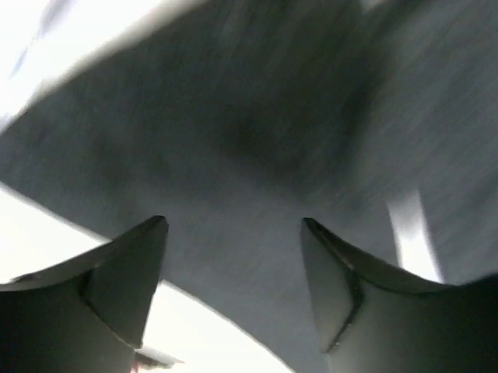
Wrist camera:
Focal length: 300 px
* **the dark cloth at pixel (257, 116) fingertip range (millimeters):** 52
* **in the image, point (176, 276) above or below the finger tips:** below
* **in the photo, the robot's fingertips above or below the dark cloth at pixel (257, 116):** below
